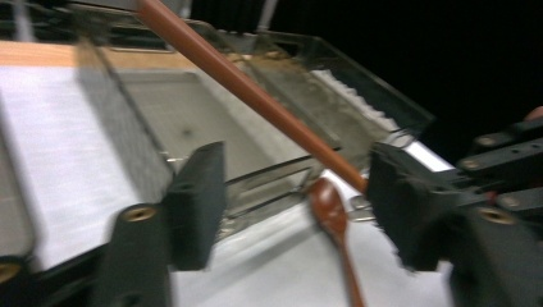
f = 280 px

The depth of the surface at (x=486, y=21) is 871 millimetres.
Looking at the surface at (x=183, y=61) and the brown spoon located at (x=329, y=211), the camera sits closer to the brown spoon located at (x=329, y=211).
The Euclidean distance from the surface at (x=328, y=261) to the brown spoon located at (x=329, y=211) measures 47 millimetres.
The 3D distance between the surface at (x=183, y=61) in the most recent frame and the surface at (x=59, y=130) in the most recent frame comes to 190 millimetres.
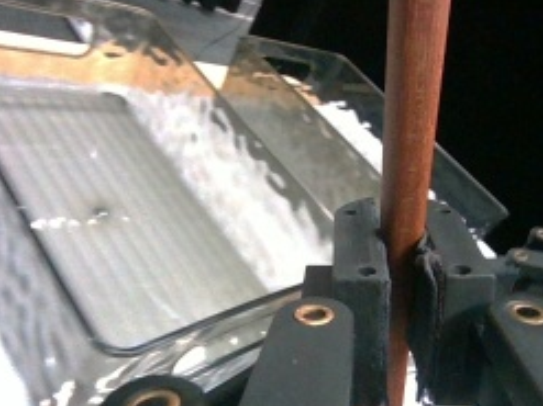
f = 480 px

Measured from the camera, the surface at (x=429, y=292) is 75 millimetres away.
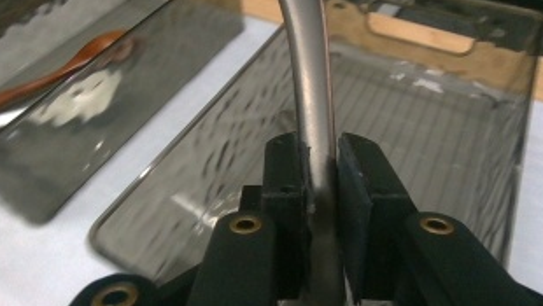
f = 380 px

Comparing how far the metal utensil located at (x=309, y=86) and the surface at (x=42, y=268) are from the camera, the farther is the surface at (x=42, y=268).
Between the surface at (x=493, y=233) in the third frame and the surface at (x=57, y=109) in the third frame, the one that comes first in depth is the surface at (x=493, y=233) in the third frame.
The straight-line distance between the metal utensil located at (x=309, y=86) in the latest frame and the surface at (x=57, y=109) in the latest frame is 185 millimetres.
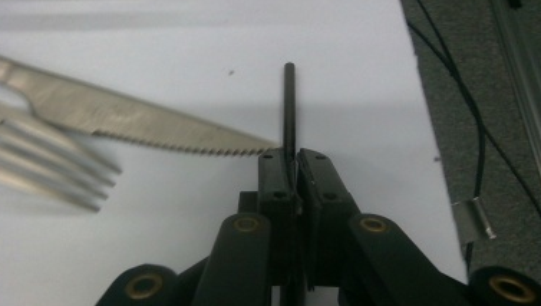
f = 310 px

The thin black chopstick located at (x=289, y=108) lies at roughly 127 millimetres from the camera.
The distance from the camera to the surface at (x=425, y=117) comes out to 127 millimetres.
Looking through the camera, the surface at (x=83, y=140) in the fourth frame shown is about 119 millimetres away.
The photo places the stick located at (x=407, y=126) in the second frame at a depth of 79 millimetres.
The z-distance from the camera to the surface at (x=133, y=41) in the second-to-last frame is 256 millimetres.
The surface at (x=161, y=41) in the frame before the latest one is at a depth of 281 millimetres.
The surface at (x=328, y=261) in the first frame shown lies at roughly 245 millimetres from the camera.
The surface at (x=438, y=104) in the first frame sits 1008 millimetres from the camera.
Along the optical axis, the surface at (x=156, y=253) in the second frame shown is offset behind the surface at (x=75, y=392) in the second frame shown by 122 millimetres.
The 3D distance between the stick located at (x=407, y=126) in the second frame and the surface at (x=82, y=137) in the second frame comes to 318 millimetres.
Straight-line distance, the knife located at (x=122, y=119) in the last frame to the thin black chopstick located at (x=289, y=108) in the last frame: 66 millimetres.
